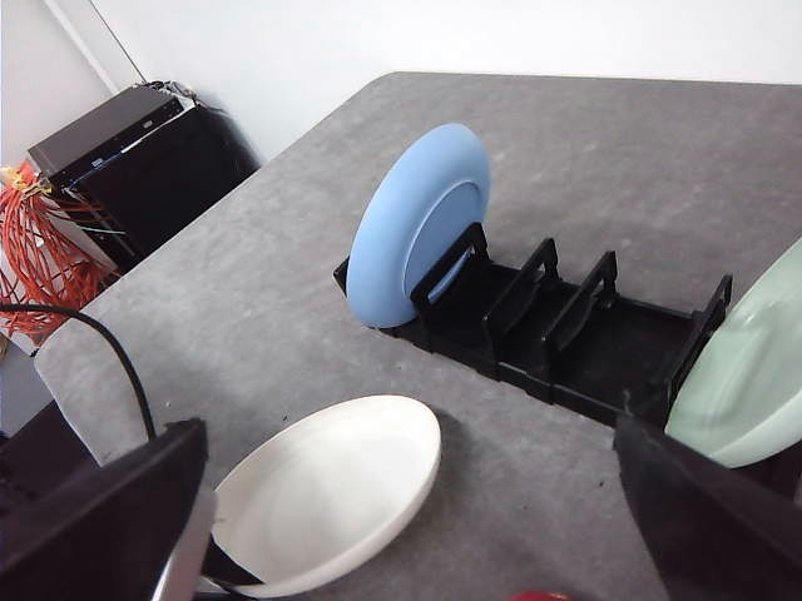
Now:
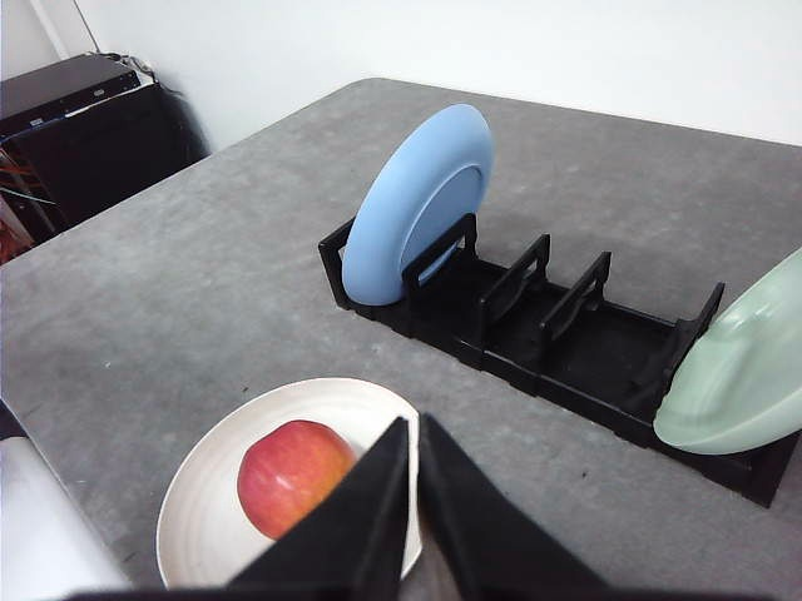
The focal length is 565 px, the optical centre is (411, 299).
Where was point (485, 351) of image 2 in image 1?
[499, 363]
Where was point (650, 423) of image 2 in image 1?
[663, 428]
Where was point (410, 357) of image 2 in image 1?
[432, 372]
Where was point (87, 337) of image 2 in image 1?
[149, 378]
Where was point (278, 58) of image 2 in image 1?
[301, 65]
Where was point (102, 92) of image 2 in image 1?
[150, 123]
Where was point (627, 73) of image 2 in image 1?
[641, 33]
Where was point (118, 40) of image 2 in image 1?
[160, 68]
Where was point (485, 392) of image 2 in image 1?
[504, 403]
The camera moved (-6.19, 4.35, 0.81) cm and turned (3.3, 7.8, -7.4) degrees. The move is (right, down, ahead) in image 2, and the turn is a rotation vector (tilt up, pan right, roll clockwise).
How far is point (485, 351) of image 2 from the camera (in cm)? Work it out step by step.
Match in image 1: (499, 363)
Lens distortion: small
With the camera's turn undone = (499, 363) rotated by (-3.3, -7.8, 7.4) degrees = (411, 401)
Parallax in x = 411 − 485 = -74 px
Pixels from centre = 411 − 411 = 0 px
Depth = (focal length × move right − pixels from centre × move ahead) ÷ parallax = (565 × (-6.19) − 0 × 0.81) ÷ (-74) = (-3497.35 − 0) ÷ (-74) = -3497.35 ÷ (-74) = 47.3 cm
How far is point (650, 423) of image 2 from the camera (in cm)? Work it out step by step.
Match in image 1: (663, 428)
Lens distortion: small
With the camera's turn undone = (663, 428) rotated by (-3.3, -7.8, 7.4) degrees = (559, 481)
Parallax in x = 559 − 650 = -91 px
Pixels from centre = 559 − 411 = 148 px
Depth = (focal length × move right − pixels from centre × move ahead) ÷ parallax = (565 × (-6.19) − 148 × 0.81) ÷ (-91) = (-3497.35 − 119.88) ÷ (-91) = -3617.23 ÷ (-91) = 39.7 cm
